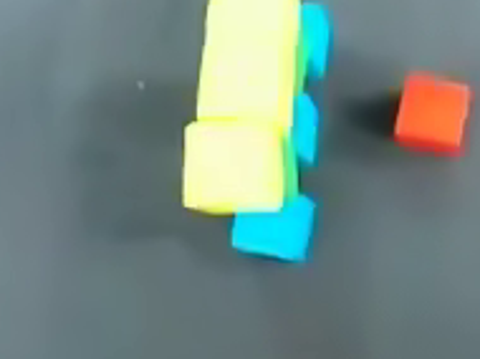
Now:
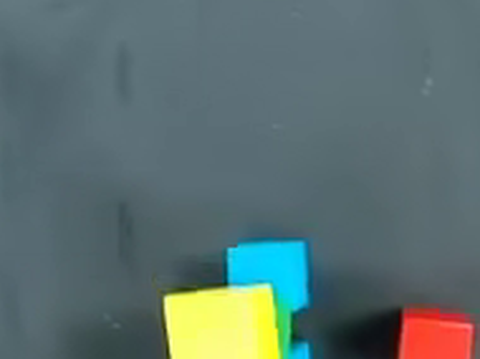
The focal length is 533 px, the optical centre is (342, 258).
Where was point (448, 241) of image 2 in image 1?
[455, 46]
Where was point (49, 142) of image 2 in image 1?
out of view
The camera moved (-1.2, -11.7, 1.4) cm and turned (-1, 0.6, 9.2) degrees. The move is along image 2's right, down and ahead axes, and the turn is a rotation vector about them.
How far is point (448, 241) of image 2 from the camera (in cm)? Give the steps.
Same point in image 1: (455, 46)
Lens distortion: too large to triangulate
Depth ~ 24.9 cm
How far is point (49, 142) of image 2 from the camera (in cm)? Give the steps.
Same point in image 1: out of view, so can't triangulate
Depth ~ 26.3 cm
